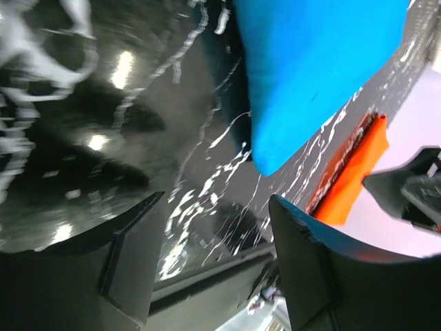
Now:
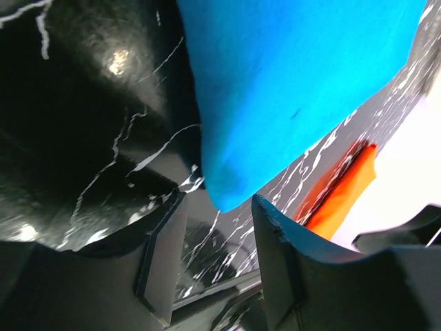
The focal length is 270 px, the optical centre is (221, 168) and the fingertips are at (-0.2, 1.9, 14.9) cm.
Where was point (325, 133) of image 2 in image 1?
[337, 109]
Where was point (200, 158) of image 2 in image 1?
[250, 137]
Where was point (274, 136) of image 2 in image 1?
[299, 116]
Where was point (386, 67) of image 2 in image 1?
[382, 51]
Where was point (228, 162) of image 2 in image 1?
[267, 138]
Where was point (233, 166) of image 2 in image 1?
[271, 141]
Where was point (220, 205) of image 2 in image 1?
[262, 170]
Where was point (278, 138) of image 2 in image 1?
[302, 117]
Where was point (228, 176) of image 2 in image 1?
[267, 149]
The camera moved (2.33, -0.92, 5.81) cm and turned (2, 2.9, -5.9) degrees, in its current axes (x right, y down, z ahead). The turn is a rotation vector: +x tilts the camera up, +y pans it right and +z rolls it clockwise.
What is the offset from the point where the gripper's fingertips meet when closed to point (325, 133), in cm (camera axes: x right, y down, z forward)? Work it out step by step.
In image 1: (337, 109)
Lens distortion: small
Corrected for the turn = (337, 109) rotated by (-2, -2.9, 5.9) degrees = (325, 131)
Parallax in y = 131 - 133 = -2 px, too small to triangulate
Estimated depth ≈ 19.6 cm
Right of the camera = (x - centre x) × depth / focal length = (325 - 221) × 19.6 / 270 = 7.5 cm
Down from the camera = (y - centre y) × depth / focal length = (133 - 168) × 19.6 / 270 = -2.5 cm
From the fingertips = (right, down, depth) - fingertips = (7.5, -2.5, 19.6) - (-0.2, 1.9, 14.9) = (7.7, -4.4, 4.7) cm
Between the fingers? no
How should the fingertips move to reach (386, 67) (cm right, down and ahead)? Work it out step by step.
In image 1: (382, 51)
Lens distortion: small, but the shift is too small to rely on once the turn is undone
Estimated depth ≈ 19.7 cm
Right of the camera ≈ 12.2 cm
Down from the camera ≈ -7.4 cm
From the fingertips = (right, down, depth) - fingertips = (12.2, -7.4, 19.7) - (-0.2, 1.9, 14.9) = (12.4, -9.3, 4.8) cm
Between the fingers? no
